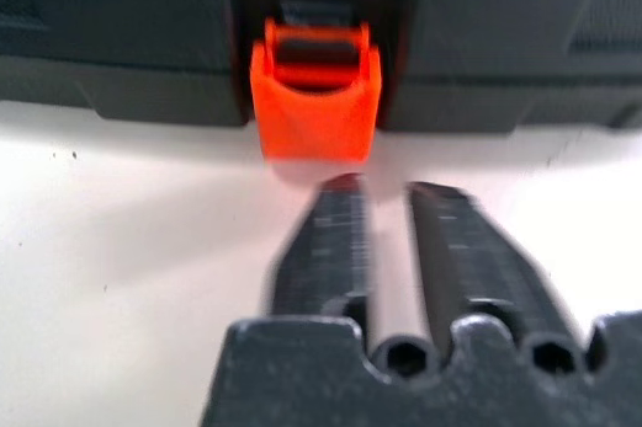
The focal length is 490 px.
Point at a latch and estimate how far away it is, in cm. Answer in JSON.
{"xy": [317, 101], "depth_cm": 10.0}
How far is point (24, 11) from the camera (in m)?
0.093
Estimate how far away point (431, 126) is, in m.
0.128
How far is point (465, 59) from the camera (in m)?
0.105
